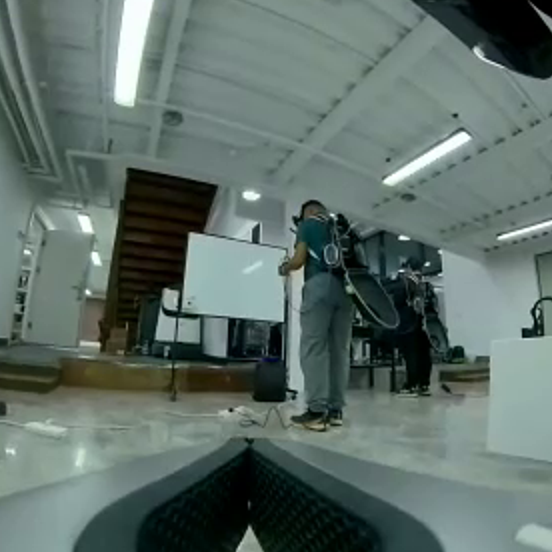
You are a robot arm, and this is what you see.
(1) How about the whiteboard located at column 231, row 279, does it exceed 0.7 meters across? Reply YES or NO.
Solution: YES.
